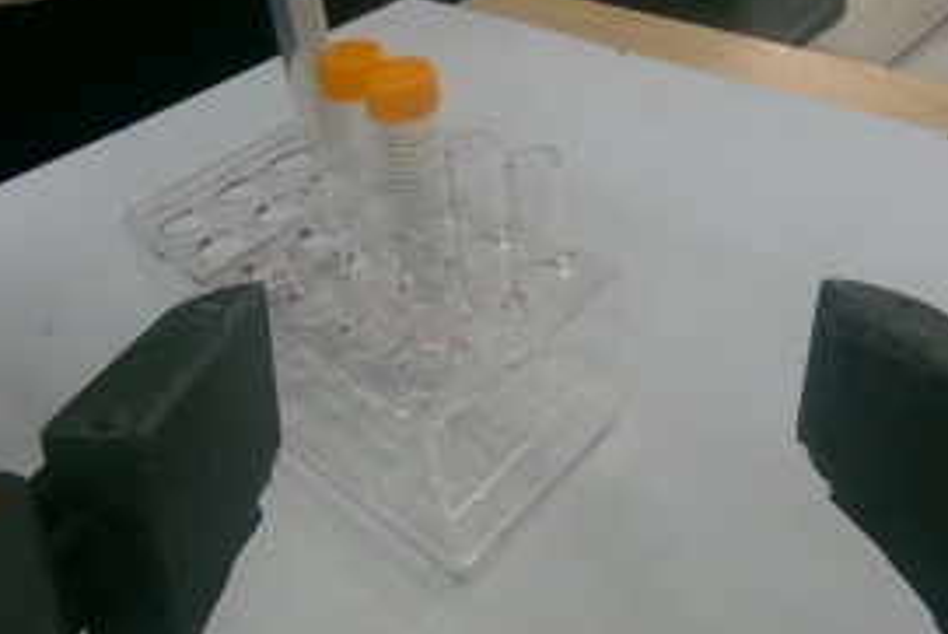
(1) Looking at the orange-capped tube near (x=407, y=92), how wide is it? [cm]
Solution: Something like 1.9cm.
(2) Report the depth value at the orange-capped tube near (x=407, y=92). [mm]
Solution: The camera is 209mm from the orange-capped tube near (x=407, y=92).
